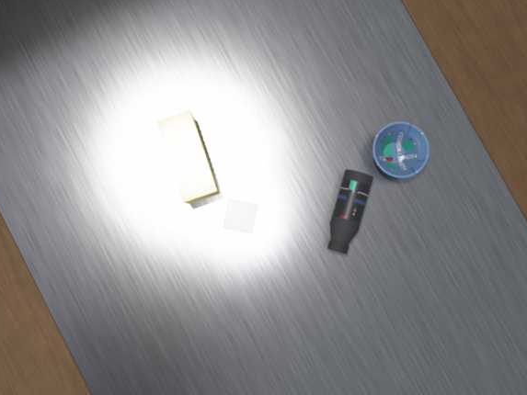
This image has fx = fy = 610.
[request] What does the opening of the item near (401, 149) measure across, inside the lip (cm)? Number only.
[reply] 7.8
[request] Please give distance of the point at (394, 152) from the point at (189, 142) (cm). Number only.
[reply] 31.6
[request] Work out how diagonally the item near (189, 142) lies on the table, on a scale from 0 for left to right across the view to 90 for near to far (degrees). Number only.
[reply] 71
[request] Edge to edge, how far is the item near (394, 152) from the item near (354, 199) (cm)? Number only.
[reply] 1.8
